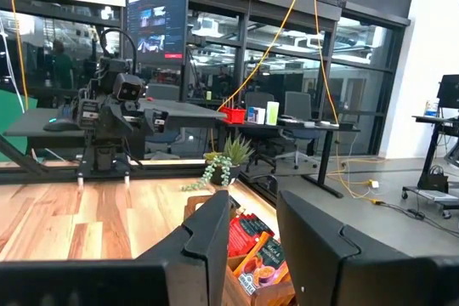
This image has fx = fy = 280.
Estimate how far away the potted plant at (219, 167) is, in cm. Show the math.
Actual span ≈ 9.4 cm
Endpoints: (206, 158), (235, 178)
Span in pixels = √((235 - 206)² + (178 - 158)²) = 35 px
Depth = focal length × actual span / span in pixels = 280 × 9.4 / 35 = 75.2 cm
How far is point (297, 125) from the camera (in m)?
2.61
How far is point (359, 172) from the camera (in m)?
4.00
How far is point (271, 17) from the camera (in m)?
3.65
